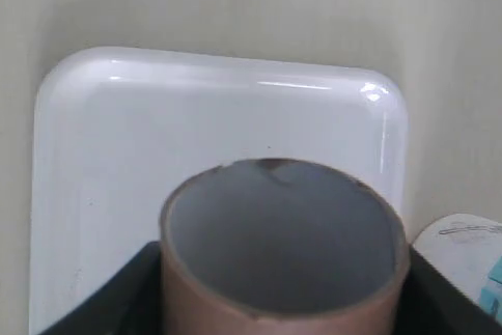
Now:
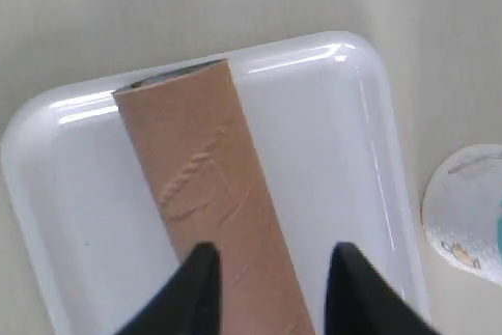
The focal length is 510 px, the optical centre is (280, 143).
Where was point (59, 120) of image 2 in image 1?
[101, 77]
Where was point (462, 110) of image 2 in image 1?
[464, 178]
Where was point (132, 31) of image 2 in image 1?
[194, 14]
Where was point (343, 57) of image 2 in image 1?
[375, 98]
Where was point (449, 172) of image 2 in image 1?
[440, 232]
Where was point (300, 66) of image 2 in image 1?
[335, 94]
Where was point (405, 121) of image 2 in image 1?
[412, 174]
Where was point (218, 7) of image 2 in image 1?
[278, 17]
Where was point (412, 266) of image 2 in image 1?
hidden
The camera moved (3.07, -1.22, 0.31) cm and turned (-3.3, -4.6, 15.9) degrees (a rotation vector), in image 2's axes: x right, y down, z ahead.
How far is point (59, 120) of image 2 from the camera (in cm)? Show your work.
Match in image 1: (101, 77)
Lens distortion: small
Without the rotation = (101, 77) rotated by (3.3, 4.6, -15.9) degrees = (130, 95)
Disparity in x = 130 - 59 = 71 px
Pixels from centre = 130 - 280 = -150 px
Depth = (focal length * move right - pixels from centre * move ahead) / disparity = (510 * 3.07 - (-150) * 0.31) / 71 = (1565.7 - (-46.5)) / 71 = 1612.2 / 71 = 22.7 cm
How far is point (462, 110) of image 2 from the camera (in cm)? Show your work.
Match in image 1: (464, 178)
Lens distortion: small
Without the rotation = (464, 178) rotated by (3.3, 4.6, -15.9) degrees = (510, 90)
Disparity in x = 510 - 462 = 48 px
Pixels from centre = 510 - 280 = 230 px
Depth = (focal length * move right - pixels from centre * move ahead) / disparity = (510 * 3.07 - 230 * 0.31) / 48 = (1565.7 - 71.3) / 48 = 1494.4 / 48 = 31.1 cm
